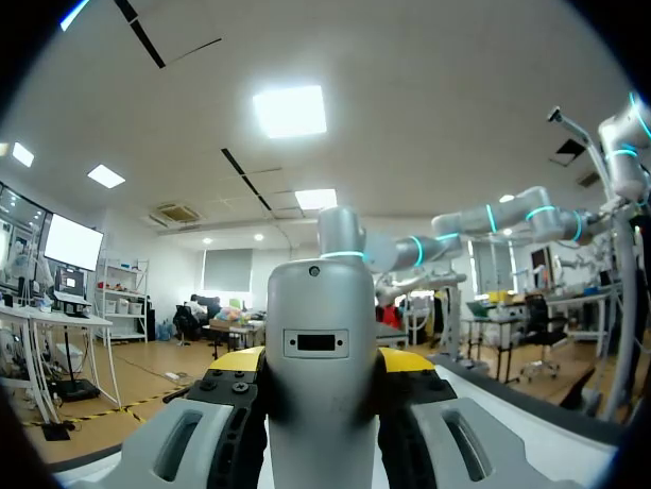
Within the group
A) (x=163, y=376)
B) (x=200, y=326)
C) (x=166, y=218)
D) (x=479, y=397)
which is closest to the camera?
(x=479, y=397)

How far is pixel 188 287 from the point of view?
5.283 meters

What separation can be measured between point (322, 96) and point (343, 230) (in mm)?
1751

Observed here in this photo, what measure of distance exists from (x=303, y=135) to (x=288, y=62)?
35.72 inches

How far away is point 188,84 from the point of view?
1.285m

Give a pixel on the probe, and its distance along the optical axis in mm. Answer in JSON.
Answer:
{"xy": [322, 340], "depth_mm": 78}

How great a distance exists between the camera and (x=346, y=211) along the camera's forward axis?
0.495 metres

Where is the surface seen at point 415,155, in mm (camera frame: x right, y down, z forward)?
(1100, -1096, 2452)

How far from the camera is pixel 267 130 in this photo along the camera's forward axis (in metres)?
1.927

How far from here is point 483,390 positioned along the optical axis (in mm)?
331

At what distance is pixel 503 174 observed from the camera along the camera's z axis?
98.62 inches

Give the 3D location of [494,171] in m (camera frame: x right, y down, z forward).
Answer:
(2.460, -1.096, 2.486)

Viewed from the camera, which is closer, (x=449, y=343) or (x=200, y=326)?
(x=449, y=343)

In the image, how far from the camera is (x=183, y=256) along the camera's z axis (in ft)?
17.143

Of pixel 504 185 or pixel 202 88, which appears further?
pixel 504 185

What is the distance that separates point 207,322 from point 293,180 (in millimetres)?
4193

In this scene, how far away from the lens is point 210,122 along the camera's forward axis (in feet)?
5.880

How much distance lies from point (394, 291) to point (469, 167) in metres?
2.216
